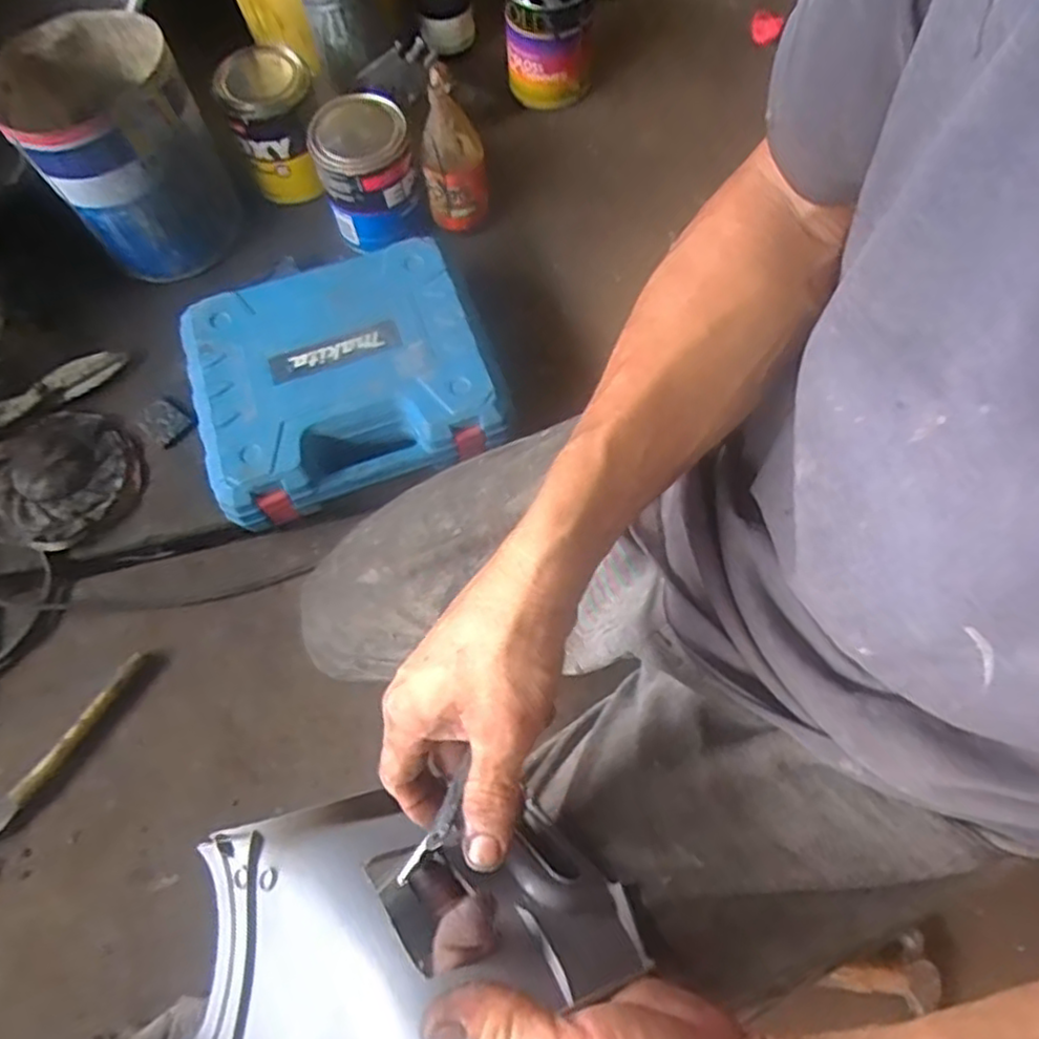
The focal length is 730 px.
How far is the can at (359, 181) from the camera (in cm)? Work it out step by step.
Edges: (343, 95), (396, 243)
Actual span ≈ 17.0 cm
Span in the image = sqrt((396 - 343)^2 + (243 - 95)^2) = 157 px
Distance from the camera = focal length * actual span / span in the image = 730 * 17.0 / 157 = 79.0 cm
